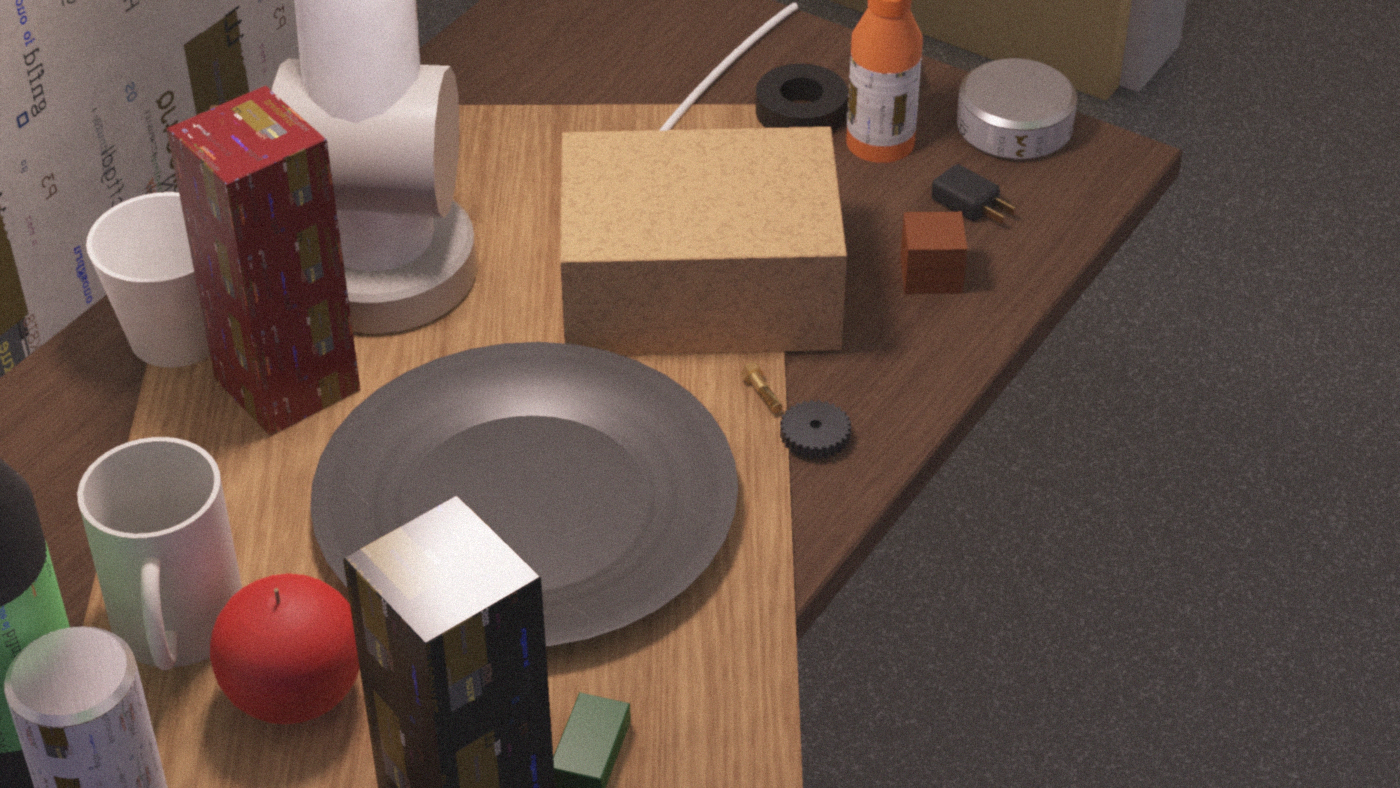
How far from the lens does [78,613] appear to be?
1.401 metres

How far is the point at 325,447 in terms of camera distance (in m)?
1.473

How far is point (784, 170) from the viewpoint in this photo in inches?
61.82

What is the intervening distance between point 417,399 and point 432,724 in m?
0.384

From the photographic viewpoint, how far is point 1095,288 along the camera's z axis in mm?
2600

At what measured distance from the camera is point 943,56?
291.5cm

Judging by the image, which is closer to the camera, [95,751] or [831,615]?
[95,751]

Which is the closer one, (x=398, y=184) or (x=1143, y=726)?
(x=398, y=184)

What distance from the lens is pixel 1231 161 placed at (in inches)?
108.80

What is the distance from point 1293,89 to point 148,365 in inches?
68.28

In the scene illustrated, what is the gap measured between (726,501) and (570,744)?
0.206 meters

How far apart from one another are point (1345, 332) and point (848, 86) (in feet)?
3.201

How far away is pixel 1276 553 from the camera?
2313 mm

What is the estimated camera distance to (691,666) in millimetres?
1368

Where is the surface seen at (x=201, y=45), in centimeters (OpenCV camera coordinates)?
(-40.5, -28.3, 192.5)

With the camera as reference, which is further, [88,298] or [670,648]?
[88,298]

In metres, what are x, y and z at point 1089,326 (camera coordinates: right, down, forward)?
(0.420, -0.073, 2.554)

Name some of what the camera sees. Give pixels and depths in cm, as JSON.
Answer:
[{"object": "plate", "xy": [541, 473], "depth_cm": 147.6}, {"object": "block", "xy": [591, 742], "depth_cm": 130.6}]
